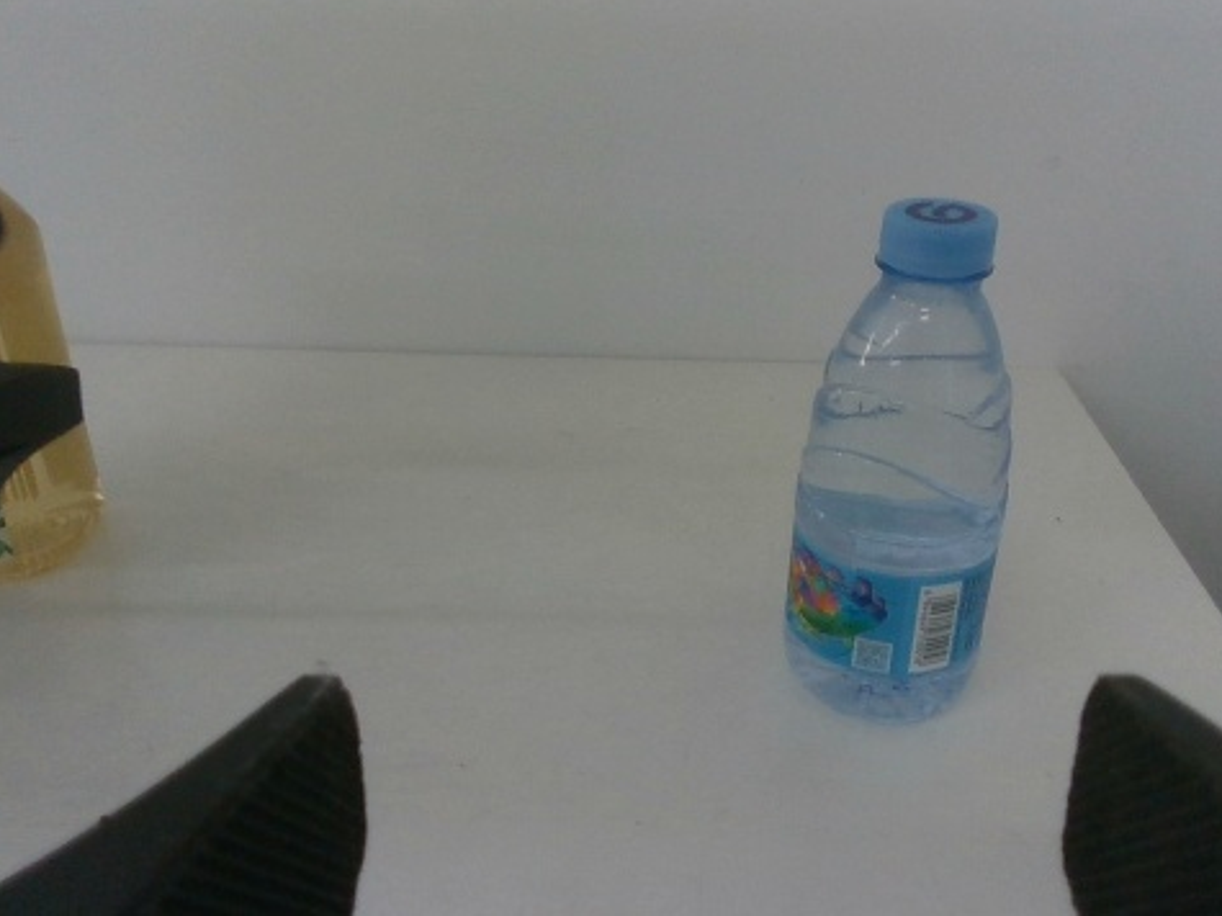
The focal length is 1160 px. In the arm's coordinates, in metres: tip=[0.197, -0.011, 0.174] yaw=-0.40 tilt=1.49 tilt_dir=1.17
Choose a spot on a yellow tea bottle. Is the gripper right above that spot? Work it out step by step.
Yellow tea bottle: at (27, 304)
Going straight down, the gripper lands: below the picture
Offset right in the picture ~ -0.228 m
Offset up in the picture ~ 0.300 m
Picture right, in the arm's axes = (cos(yaw), sin(yaw)) = (cos(-0.40), sin(-0.40)) = (0.921, -0.389)
Picture up, in the arm's axes = (-sin(yaw), cos(yaw)) = (0.389, 0.921)
Move = offset right * picture right + offset up * picture up = -0.228 * (0.921, -0.389) + 0.300 * (0.389, 0.921) = (-0.093, 0.365) m
Target = tip + move = (0.197, -0.011) + (-0.093, 0.365) = (0.104, 0.354) m
Distance to move = sqrt((-0.093)**2 + 0.365**2) = 0.377 m
Lined up (within 0.02 m)? 0.377 >= 0.02, so no
